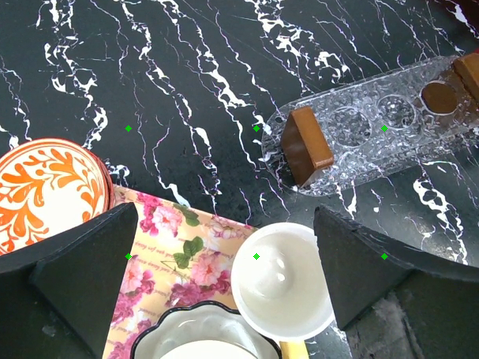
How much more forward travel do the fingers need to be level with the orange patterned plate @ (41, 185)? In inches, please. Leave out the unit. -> 4.2
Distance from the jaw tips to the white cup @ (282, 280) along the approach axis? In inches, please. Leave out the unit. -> 1.2
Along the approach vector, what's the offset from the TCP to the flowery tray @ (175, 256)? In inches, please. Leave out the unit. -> 2.3
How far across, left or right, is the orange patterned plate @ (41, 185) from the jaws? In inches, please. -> left by 7.4
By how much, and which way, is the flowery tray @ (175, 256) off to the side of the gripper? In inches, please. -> left by 2.1
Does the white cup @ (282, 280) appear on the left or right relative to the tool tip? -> right
